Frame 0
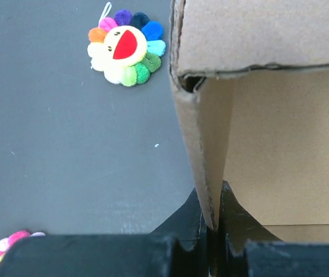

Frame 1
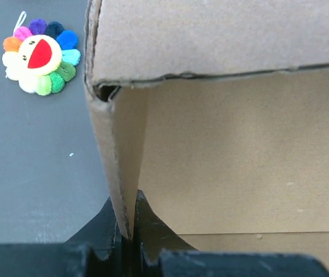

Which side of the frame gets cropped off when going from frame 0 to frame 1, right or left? left
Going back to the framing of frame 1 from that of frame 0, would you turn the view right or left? right
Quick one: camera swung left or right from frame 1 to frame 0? left
